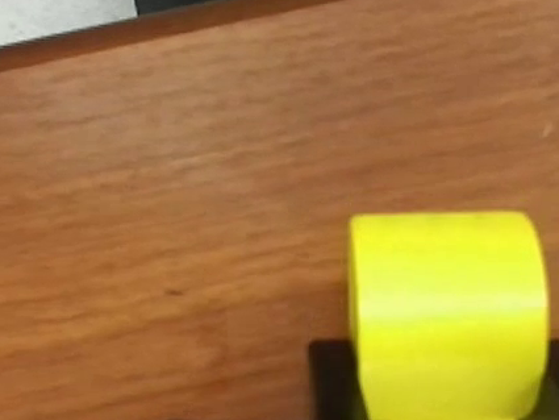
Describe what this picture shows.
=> A close view of a brown wood-grained surface, with a bright yellow rounded object at the lower right and dark parts on either side of it.
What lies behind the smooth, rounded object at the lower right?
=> A wood-grained surface
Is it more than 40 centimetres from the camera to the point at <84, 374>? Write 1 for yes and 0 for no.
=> 0
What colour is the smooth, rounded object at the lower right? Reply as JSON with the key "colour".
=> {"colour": "yellow"}
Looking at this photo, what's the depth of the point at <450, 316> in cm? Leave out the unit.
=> 15.5
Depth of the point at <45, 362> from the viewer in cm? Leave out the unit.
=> 21.6
